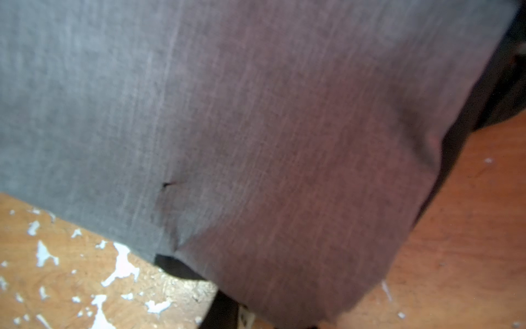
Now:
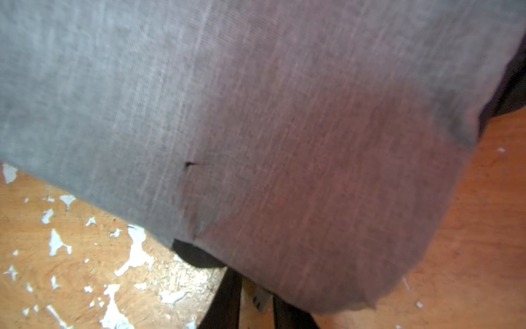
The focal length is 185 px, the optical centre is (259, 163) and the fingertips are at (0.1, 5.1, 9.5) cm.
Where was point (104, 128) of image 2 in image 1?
[80, 151]
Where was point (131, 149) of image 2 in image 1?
[109, 170]
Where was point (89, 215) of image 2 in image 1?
[74, 227]
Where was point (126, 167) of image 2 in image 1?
[105, 187]
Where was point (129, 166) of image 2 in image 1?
[108, 186]
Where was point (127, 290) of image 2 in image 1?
[114, 300]
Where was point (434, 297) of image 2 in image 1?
[416, 307]
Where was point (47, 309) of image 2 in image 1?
[37, 318]
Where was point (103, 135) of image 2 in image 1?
[80, 158]
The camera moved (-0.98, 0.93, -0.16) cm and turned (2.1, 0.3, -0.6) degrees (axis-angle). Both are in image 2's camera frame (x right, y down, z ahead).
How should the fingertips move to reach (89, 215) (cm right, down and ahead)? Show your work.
Same point in image 1: (74, 227)
Lens distortion: small
Without the rotation = (74, 227) rotated by (-2.1, -0.3, 0.6) degrees = (69, 233)
Shift in x = 69 - 89 = -20 px
Pixels from centre = 69 - 259 = -190 px
Depth = (focal length * move right - pixels from centre * move ahead) / shift = (185 * (-0.98) - (-190) * (-0.16)) / (-20) = (-181.3 - 30.4) / (-20) = -211.7 / (-20) = 10.6 cm
Right of the camera ≈ -9.8 cm
Down from the camera ≈ 2.8 cm
Offset = (right, down, depth) - fingertips = (-9.8, 2.8, 10.6) - (0.1, 5.1, 9.5) = (-9.9, -2.3, 1.1) cm
Would the fingertips close on that exact spot? no
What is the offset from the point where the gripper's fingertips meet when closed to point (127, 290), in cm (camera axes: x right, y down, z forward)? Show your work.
Same point in image 1: (114, 300)
Lens distortion: small
Without the rotation = (114, 300) rotated by (-2.1, -0.3, 0.6) degrees = (107, 310)
Shift in x = 107 - 127 = -20 px
Pixels from centre = 107 - 259 = -152 px
Depth = (focal length * move right - pixels from centre * move ahead) / shift = (185 * (-0.98) - (-152) * (-0.16)) / (-20) = (-181.3 - 24.32) / (-20) = -205.62 / (-20) = 10.3 cm
Right of the camera ≈ -7.4 cm
Down from the camera ≈ 6.7 cm
Offset = (right, down, depth) - fingertips = (-7.4, 6.7, 10.3) - (0.1, 5.1, 9.5) = (-7.5, 1.6, 0.8) cm
Would the fingertips close on that exact spot? no
